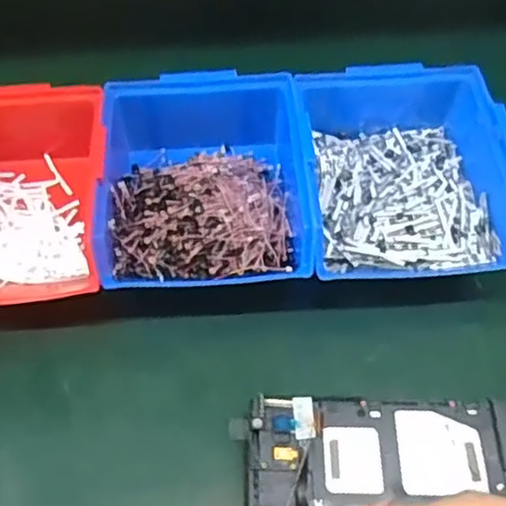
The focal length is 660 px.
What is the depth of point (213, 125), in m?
0.381
